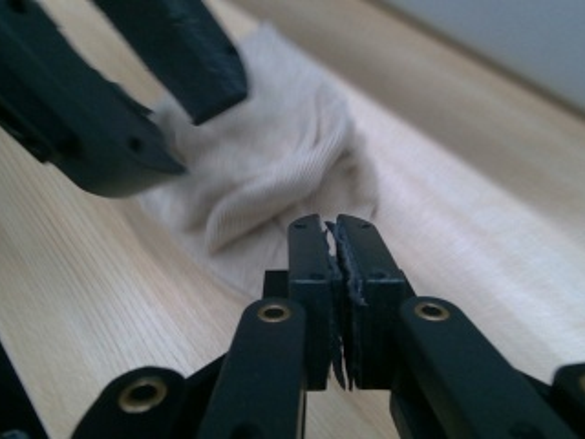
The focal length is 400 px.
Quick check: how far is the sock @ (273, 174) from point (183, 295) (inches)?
Roughly 2.7 in.
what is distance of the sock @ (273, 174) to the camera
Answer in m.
The depth is 0.104 m.
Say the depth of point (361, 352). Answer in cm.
About 6.7 cm.
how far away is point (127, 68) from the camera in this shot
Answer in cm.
The depth is 20.3 cm.
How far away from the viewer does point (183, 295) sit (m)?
0.148 m.
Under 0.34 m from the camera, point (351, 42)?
Yes.
